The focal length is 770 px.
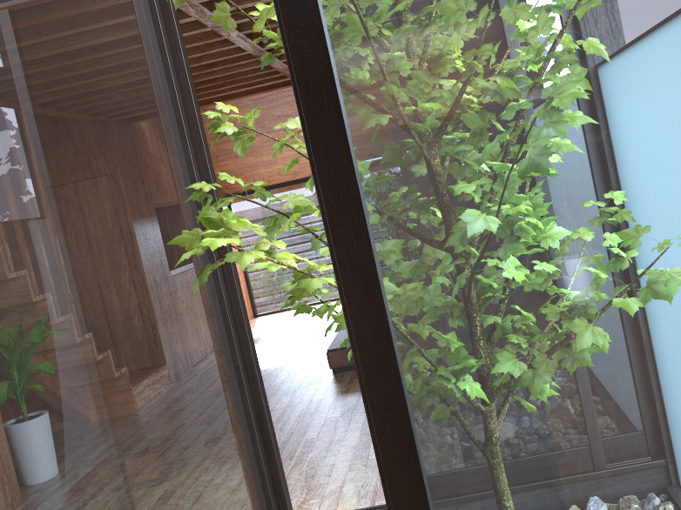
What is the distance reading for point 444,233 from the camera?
36.4 inches

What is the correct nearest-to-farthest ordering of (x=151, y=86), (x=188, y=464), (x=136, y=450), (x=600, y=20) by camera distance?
1. (x=600, y=20)
2. (x=136, y=450)
3. (x=188, y=464)
4. (x=151, y=86)

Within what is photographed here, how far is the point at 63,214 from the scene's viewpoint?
6.51 feet

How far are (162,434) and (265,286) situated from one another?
7.36 m

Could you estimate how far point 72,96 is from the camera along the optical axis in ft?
7.12

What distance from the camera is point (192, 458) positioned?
8.13 feet

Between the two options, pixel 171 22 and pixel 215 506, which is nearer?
pixel 215 506

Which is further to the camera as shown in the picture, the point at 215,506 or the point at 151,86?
the point at 151,86

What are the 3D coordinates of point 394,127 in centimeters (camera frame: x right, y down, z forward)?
(7, -15, 92)

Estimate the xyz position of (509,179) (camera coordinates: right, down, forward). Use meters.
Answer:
(0.20, -0.09, 0.91)

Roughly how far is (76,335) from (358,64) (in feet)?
4.20

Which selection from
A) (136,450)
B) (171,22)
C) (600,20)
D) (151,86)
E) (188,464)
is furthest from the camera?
(171,22)

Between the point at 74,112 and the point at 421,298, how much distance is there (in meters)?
1.54

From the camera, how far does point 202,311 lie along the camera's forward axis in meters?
2.85

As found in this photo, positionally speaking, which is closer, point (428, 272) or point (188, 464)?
point (428, 272)

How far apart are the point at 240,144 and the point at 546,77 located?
1.74 meters

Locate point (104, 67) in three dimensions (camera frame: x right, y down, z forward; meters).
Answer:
(-0.73, -0.58, 2.42)

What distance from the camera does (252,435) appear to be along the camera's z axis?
3098 millimetres

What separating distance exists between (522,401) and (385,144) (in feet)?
1.16

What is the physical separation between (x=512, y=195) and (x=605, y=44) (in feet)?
0.67

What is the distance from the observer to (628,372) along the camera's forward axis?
0.91 metres

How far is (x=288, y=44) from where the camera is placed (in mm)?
906

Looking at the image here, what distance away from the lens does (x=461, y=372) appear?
94 centimetres
